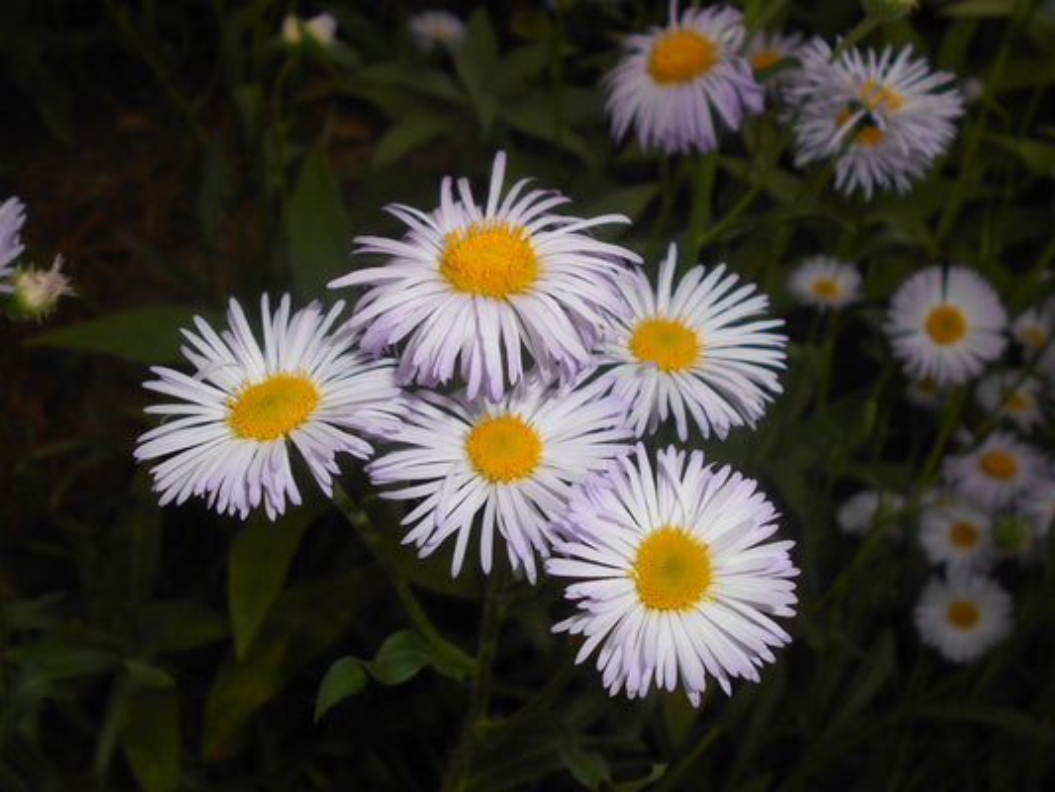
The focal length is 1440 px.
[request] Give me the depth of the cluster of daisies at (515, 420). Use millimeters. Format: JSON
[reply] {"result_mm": 203}
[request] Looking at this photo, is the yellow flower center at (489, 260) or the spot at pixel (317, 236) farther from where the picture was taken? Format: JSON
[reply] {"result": "spot at pixel (317, 236)"}
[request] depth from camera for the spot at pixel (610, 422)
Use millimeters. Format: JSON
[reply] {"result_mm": 199}
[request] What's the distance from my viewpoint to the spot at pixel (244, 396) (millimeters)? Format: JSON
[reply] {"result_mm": 201}
